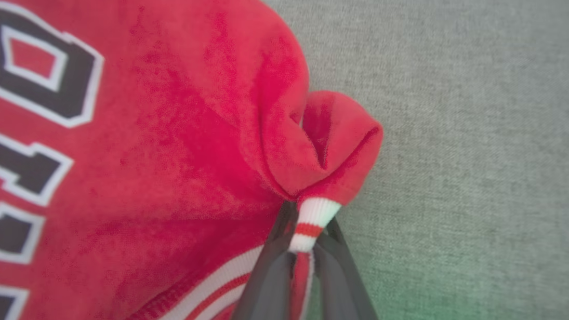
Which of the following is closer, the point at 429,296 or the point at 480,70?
the point at 429,296

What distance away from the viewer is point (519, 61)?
11.4cm

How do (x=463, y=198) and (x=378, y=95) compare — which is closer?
(x=463, y=198)

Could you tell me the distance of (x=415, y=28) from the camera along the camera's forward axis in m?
0.134

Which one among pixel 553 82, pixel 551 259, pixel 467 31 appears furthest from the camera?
pixel 467 31

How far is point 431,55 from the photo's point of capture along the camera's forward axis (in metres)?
0.125

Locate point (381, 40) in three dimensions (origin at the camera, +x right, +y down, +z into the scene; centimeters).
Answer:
(5.1, -6.3, 13.5)

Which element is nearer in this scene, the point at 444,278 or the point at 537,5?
the point at 444,278

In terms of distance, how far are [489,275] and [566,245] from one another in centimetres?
3.1

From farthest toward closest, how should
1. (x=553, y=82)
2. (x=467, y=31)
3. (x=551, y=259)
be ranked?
(x=467, y=31), (x=553, y=82), (x=551, y=259)

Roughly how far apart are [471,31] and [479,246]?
11.0 centimetres

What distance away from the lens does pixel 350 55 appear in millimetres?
134

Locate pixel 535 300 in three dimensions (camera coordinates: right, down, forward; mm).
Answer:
(86, 48, 75)

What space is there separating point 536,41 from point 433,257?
123 millimetres

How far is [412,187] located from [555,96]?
80 mm

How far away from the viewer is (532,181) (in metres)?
0.090

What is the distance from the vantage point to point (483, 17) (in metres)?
0.131

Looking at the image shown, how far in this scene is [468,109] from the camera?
10.8 centimetres

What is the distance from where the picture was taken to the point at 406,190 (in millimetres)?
99

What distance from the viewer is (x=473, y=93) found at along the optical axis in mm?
111

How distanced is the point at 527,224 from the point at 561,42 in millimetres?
101

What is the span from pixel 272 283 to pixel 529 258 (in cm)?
9.2

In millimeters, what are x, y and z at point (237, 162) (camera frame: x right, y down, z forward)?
(-17, 1, 97)
